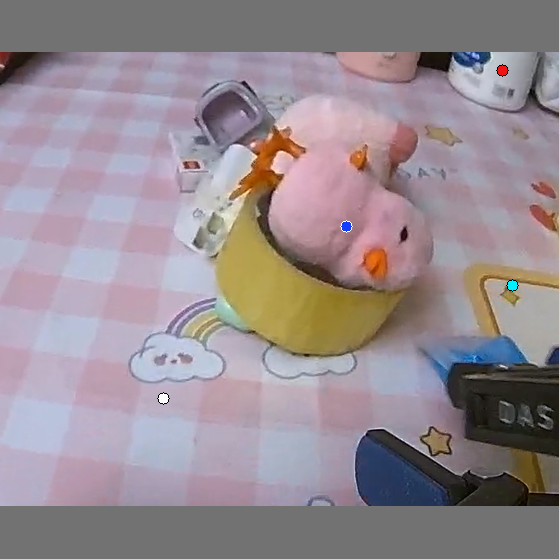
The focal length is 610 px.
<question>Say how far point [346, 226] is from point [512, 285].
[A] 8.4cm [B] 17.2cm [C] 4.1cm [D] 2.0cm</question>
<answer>[B] 17.2cm</answer>
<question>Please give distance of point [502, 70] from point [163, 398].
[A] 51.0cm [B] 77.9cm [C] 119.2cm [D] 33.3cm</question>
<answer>[A] 51.0cm</answer>
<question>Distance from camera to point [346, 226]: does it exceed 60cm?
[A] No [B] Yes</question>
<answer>[A] No</answer>
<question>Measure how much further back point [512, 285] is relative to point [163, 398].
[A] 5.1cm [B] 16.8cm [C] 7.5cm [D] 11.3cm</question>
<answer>[D] 11.3cm</answer>
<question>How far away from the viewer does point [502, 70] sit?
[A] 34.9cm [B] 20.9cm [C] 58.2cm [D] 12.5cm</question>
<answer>[C] 58.2cm</answer>
